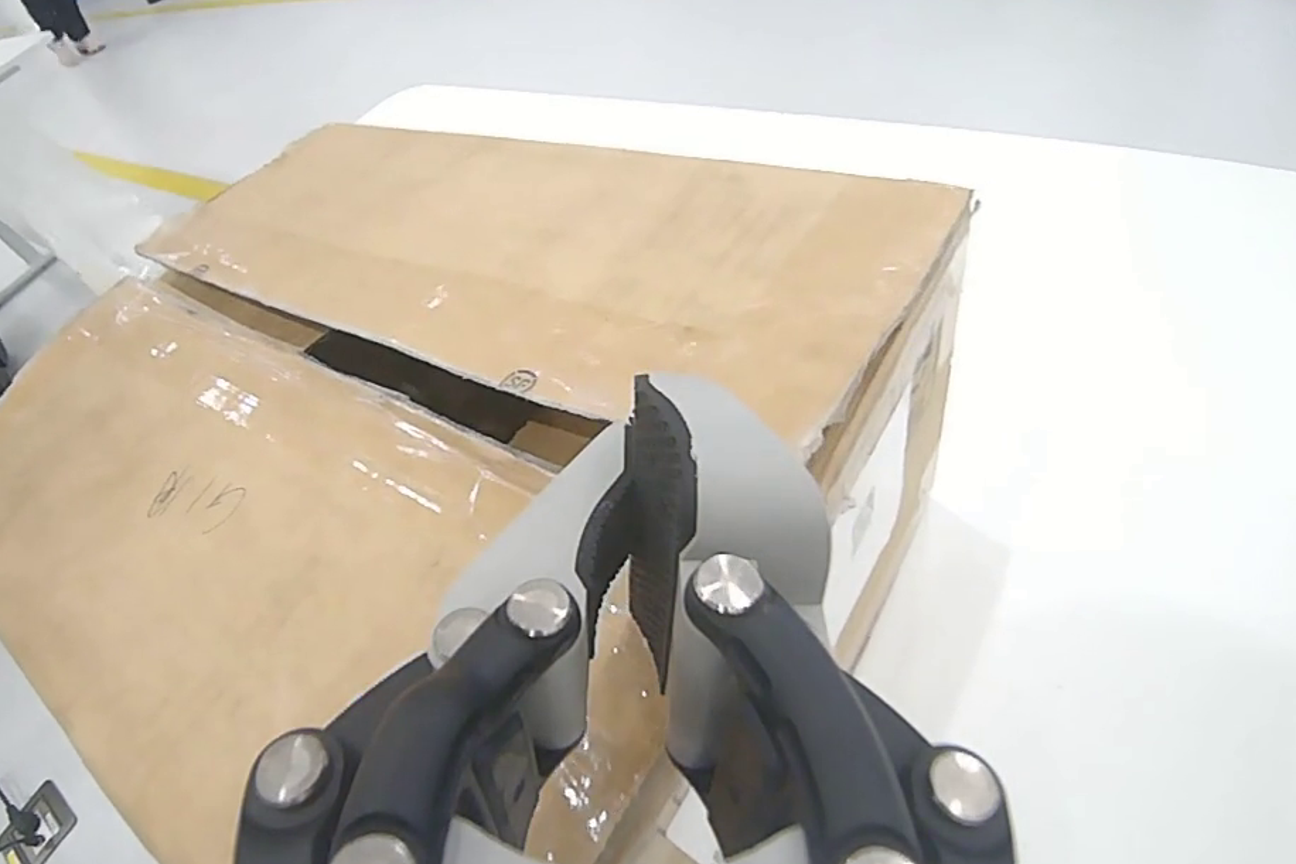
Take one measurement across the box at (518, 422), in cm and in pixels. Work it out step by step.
True size ≈ 29.4 cm
Edge pixels: (9, 648), (967, 225)
Size in the image = sqrt((967 - 9)^2 + (648 - 225)^2) = 1047 px
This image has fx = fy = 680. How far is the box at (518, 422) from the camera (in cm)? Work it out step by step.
Distance from the camera = focal length * true size / size in the image = 680 * 29.4 / 1047 = 19.1 cm
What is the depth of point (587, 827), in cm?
12.2
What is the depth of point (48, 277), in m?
2.08
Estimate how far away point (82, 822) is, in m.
0.97
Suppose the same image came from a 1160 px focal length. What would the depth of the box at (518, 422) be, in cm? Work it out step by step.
Distance from the camera = focal length * true size / size in the image = 1160 * 29.4 / 1047 = 32.6 cm
